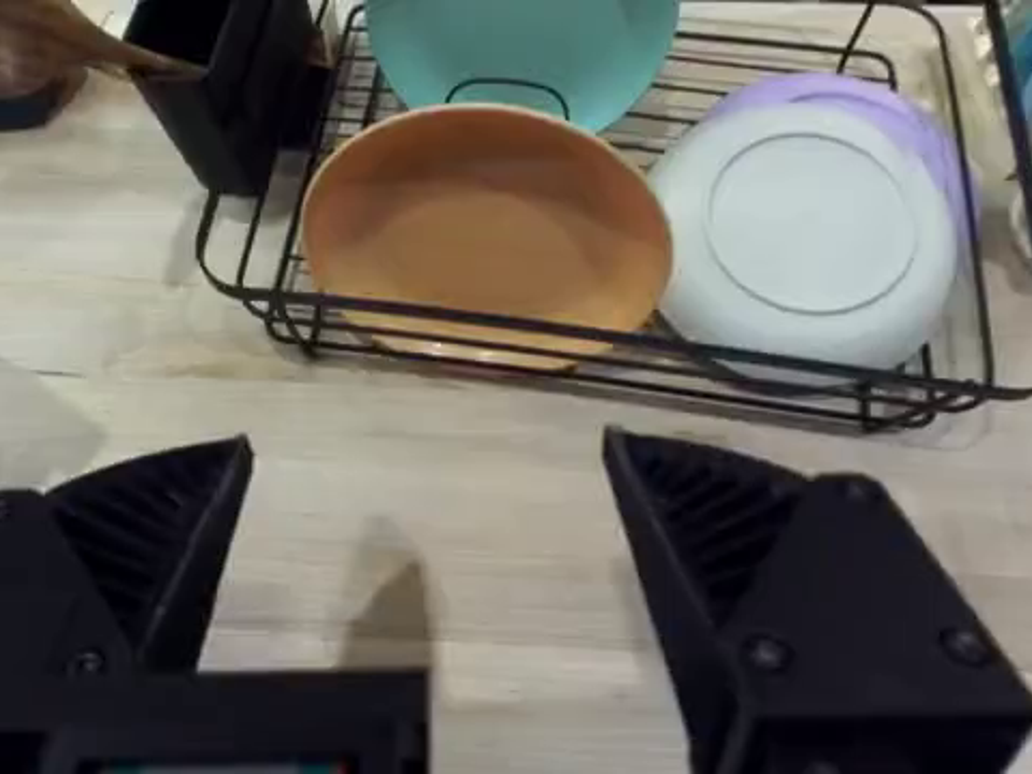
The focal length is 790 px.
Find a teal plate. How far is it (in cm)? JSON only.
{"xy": [519, 50], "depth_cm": 48.2}
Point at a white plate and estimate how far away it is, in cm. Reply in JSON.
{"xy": [818, 220], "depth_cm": 42.8}
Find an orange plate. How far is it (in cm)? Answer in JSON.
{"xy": [484, 226], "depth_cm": 38.7}
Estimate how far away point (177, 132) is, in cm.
42.6
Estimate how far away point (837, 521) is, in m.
0.13
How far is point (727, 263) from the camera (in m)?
0.42
